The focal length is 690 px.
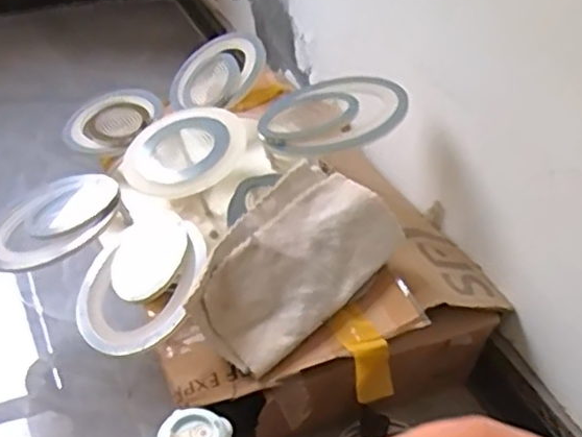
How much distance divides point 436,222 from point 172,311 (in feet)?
1.675

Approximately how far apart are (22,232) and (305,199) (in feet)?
1.443

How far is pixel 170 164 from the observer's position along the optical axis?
3.520 feet

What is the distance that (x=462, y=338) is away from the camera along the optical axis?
39.74 inches

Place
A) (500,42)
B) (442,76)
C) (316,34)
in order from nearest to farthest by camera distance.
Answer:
(500,42) → (442,76) → (316,34)

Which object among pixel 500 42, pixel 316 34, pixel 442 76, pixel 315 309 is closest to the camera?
pixel 315 309

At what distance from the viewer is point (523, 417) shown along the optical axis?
1054mm

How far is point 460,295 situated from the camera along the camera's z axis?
985 millimetres

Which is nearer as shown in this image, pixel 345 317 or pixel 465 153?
pixel 345 317

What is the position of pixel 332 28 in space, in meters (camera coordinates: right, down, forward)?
(0.076, -0.359, 1.390)

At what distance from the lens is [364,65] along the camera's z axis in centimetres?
130.9

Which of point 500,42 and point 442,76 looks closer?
point 500,42

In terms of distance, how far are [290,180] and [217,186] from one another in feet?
0.457

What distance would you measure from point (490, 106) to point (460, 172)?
125 millimetres

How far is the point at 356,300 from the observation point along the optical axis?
916 mm

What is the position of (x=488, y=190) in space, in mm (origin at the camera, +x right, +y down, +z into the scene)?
(292, -38, 1065)

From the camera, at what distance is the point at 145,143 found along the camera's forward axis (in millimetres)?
1073

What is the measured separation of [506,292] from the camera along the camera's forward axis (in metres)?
1.048

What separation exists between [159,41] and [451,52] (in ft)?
3.986

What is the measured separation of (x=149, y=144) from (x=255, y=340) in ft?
1.217

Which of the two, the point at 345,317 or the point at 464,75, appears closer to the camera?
the point at 345,317

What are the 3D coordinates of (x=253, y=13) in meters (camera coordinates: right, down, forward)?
(-0.089, -0.467, 1.656)

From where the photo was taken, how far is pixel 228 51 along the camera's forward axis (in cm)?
122.4
